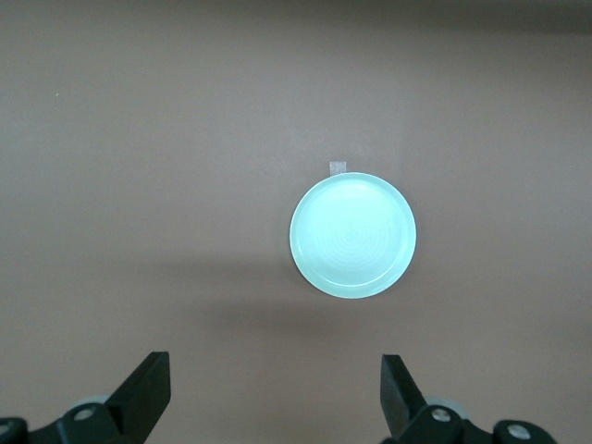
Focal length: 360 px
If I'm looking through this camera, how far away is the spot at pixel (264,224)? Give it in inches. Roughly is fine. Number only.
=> 21
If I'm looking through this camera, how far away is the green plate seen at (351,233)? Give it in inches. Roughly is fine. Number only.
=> 21
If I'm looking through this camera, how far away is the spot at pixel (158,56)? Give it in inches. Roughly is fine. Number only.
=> 20
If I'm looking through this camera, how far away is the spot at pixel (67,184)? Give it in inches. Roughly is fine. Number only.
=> 21
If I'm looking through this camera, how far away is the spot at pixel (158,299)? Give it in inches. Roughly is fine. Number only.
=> 21
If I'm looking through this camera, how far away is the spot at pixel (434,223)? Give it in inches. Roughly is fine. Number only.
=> 21
